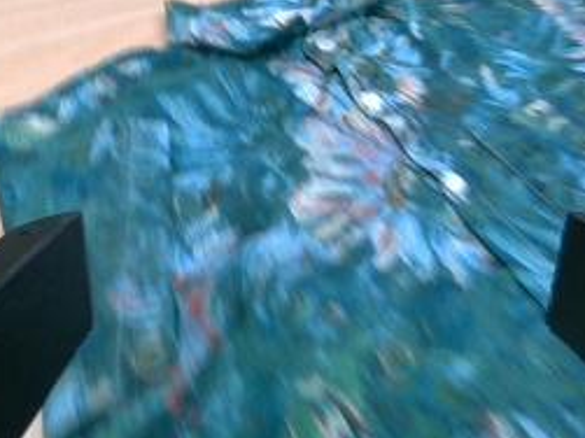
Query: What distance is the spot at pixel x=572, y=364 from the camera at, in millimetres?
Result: 217 millimetres.
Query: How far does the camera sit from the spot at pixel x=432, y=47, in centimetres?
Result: 33.0 centimetres.
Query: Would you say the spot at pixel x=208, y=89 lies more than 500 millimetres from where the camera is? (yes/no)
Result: No.
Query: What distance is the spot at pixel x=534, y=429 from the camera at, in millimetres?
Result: 199 millimetres.
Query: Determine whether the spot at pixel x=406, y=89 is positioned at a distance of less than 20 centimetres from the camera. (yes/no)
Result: No.
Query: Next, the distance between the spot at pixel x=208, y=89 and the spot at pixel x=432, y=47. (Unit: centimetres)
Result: 15.4 centimetres.
